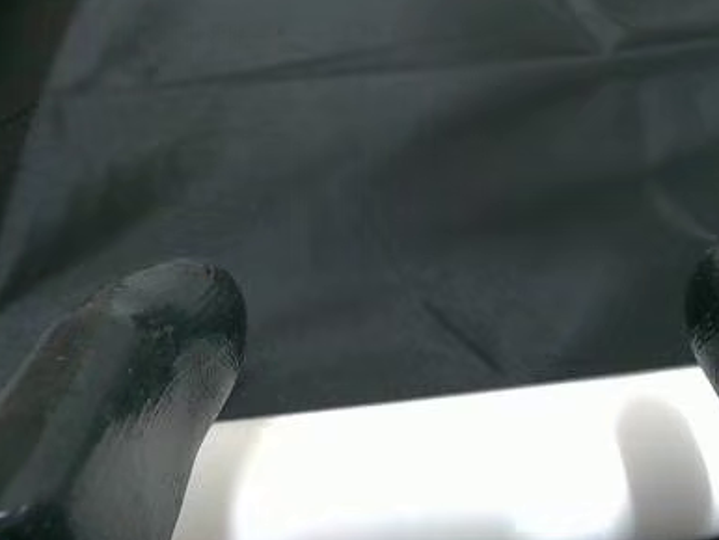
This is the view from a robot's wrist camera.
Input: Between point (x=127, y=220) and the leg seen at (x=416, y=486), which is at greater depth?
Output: Point (x=127, y=220) is the more distant one.
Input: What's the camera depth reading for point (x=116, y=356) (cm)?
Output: About 7.2 cm.
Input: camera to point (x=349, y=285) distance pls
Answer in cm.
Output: Around 19.2 cm.
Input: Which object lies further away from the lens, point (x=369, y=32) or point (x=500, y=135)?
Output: Point (x=369, y=32) is the farther one.
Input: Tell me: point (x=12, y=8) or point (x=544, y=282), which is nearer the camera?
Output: It's point (x=544, y=282).
